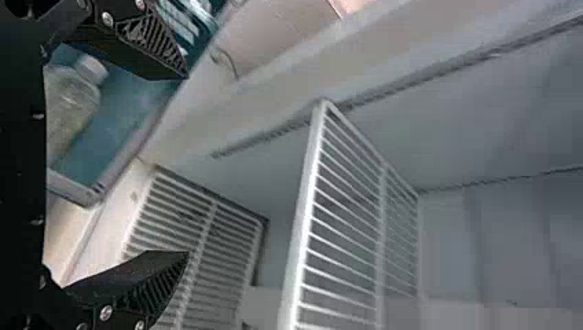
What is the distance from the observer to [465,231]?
20.63 inches

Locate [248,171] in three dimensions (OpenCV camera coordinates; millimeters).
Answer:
(-99, 15, 615)

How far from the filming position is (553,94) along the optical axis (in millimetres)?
326

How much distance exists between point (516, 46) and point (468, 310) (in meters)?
0.385

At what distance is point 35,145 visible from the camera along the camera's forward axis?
76mm

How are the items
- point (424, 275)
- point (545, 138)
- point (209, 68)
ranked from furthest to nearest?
point (209, 68), point (424, 275), point (545, 138)

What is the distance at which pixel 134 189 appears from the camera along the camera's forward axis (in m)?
0.611

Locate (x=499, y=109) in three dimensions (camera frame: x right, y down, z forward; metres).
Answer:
(0.247, -0.066, 0.359)

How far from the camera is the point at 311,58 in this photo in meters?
0.344

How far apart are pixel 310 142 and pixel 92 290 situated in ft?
0.847

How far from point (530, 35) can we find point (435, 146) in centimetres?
19.6

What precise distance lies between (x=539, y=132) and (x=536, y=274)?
0.711 ft

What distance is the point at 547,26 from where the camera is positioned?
0.263 meters

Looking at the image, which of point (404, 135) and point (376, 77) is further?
point (404, 135)

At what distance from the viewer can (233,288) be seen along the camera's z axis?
2.458 ft

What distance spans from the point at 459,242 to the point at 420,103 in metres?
0.293

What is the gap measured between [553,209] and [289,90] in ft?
1.467

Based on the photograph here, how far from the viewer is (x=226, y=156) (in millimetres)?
569

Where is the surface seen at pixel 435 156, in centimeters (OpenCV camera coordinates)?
(21.8, -1.2, 46.6)

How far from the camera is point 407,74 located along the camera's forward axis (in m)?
0.335

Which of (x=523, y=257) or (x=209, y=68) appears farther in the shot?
(x=209, y=68)

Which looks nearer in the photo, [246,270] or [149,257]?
[149,257]

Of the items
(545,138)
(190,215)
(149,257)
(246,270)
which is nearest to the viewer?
(149,257)
